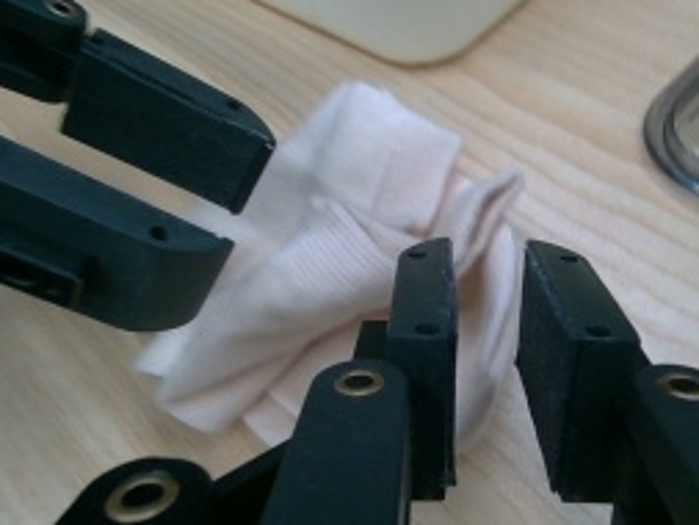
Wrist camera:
From the camera, how far is the sock at (338, 230), in cm? Roughly is fine. Number only.
11
the surface at (606, 435) further than 10 centimeters from cam
Write 1 for yes and 0 for no.
0
closer one? the surface at (161, 12) / the surface at (313, 17)
surface at (313, 17)
Of the surface at (266, 404) and the surface at (252, 509), which lies nearer to the camera?
surface at (252, 509)
the surface at (211, 12) vs the surface at (471, 443), which is further away
surface at (211, 12)
Give the 3D distance separating the surface at (606, 435) and the surface at (161, 12). Answer in cm. Roughly is fine. Number only.
27
